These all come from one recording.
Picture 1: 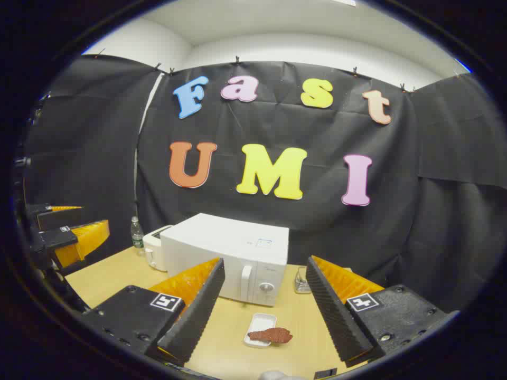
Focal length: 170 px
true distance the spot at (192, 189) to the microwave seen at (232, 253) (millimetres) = 626
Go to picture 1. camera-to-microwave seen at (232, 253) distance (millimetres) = 422
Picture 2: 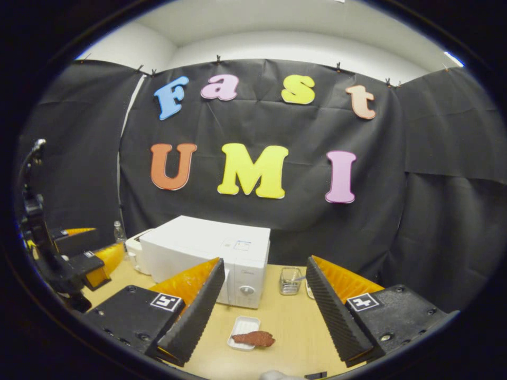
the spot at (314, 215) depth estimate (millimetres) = 833
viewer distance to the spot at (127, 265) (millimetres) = 533
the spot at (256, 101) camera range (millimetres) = 853
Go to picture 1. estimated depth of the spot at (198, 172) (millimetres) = 935
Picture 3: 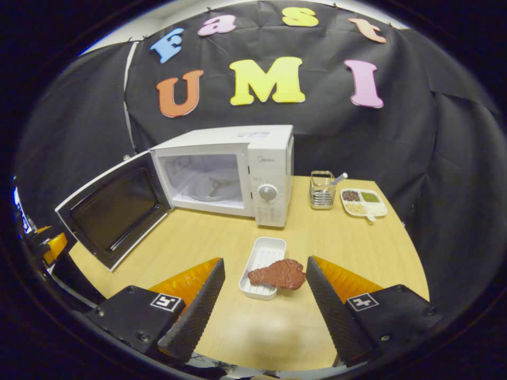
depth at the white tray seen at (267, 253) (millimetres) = 347
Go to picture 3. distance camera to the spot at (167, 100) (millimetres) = 759
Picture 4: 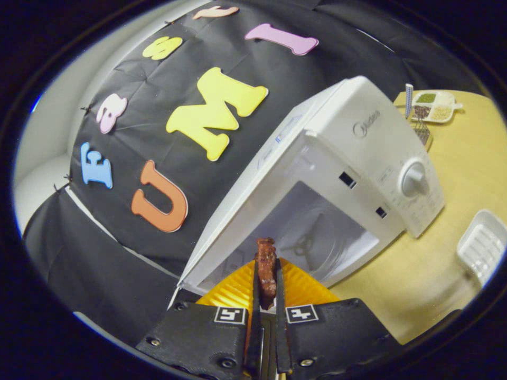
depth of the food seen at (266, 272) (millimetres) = 117
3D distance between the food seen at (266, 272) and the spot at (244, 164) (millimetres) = 549
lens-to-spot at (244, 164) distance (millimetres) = 634
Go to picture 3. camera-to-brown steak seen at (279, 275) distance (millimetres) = 237
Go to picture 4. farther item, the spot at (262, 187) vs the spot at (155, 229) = spot at (155, 229)
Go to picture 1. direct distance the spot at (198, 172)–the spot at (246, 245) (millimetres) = 628
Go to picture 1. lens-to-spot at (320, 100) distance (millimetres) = 808
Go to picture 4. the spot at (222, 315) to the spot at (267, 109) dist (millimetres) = 637
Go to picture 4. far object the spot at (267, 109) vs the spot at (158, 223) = spot at (158, 223)
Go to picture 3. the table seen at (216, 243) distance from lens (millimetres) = 403
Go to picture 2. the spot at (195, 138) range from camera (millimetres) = 909
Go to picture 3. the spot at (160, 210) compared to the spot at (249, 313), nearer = spot at (249, 313)
